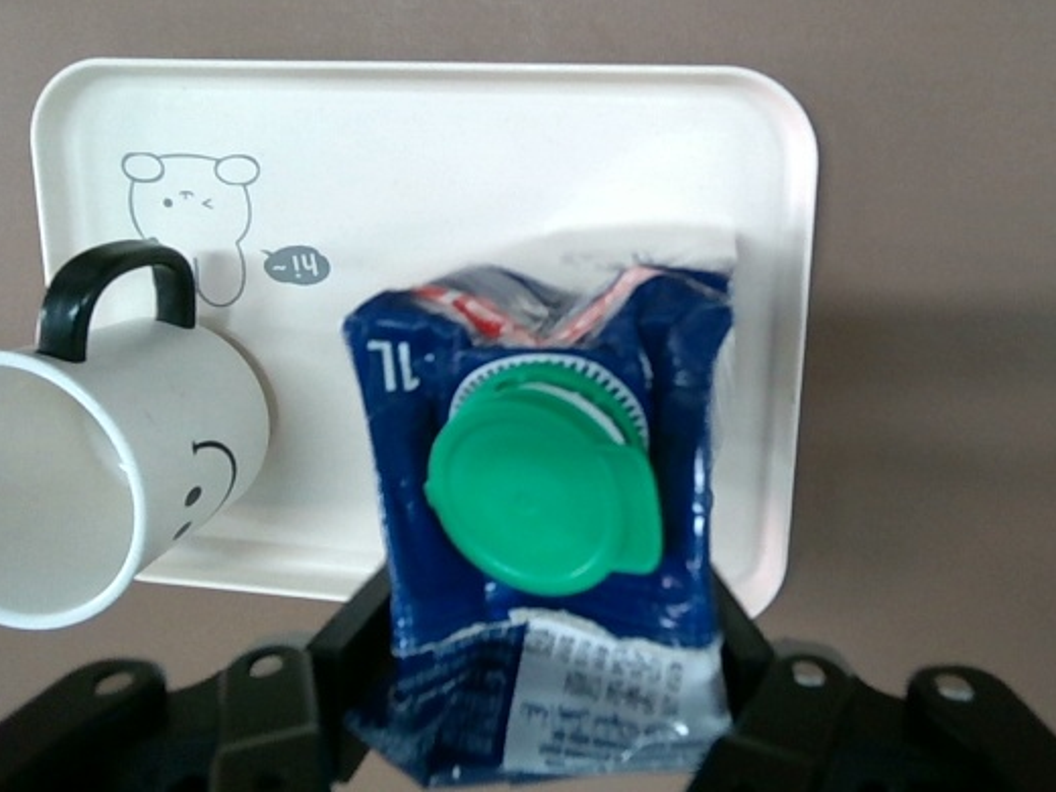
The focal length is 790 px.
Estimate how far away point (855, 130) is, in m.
0.29
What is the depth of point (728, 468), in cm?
31.2
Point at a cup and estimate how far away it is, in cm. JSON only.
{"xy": [84, 496], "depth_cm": 30.1}
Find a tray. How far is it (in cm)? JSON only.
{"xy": [354, 181], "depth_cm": 31.4}
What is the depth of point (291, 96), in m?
0.31
